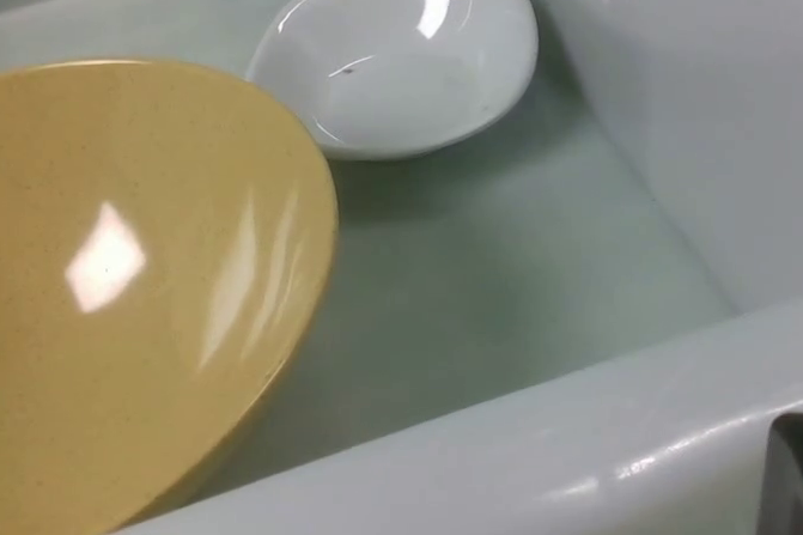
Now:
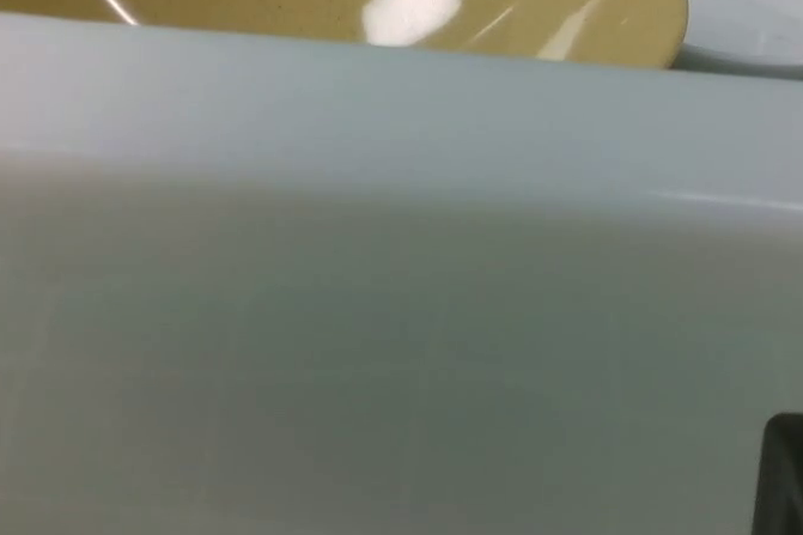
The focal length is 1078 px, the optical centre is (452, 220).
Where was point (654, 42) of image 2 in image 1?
[312, 242]
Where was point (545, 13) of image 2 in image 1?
[224, 206]
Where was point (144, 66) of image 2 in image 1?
out of view
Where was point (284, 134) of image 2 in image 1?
out of view
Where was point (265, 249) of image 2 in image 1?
out of view
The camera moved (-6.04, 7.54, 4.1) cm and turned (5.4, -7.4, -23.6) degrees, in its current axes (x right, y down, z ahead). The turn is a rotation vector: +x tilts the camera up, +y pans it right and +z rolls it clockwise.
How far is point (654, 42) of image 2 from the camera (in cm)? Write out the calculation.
In image 1: (312, 242)
Lens distortion: small
Corrected for the turn = (312, 242) rotated by (-5.4, 7.4, 23.6) degrees = (430, 311)
Disparity in y = 311 - 42 = 269 px
Pixels from centre = 311 - 220 = 91 px
Depth = (focal length * move down - pixels from centre * move ahead) / disparity = (1078 * 7.54 - 91 * 4.1) / 269 = (8128.12 - 373.1) / 269 = 7755.02 / 269 = 28.8 cm
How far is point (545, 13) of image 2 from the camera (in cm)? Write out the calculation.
In image 1: (224, 206)
Lens distortion: small
Corrected for the turn = (224, 206) rotated by (-5.4, 7.4, 23.6) degrees = (366, 244)
Disparity in y = 244 - 13 = 231 px
Pixels from centre = 244 - 220 = 24 px
Depth = (focal length * move down - pixels from centre * move ahead) / disparity = (1078 * 7.54 - 24 * 4.1) / 231 = (8128.12 - 98.4) / 231 = 8029.72 / 231 = 34.8 cm
